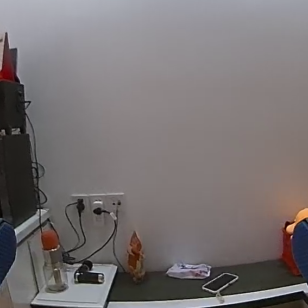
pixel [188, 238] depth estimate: 1.53 m.
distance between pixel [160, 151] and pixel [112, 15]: 0.67 m.
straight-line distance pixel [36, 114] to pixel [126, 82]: 0.46 m.
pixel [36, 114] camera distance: 1.51 m.
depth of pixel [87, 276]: 1.35 m.
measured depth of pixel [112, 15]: 1.45 m.
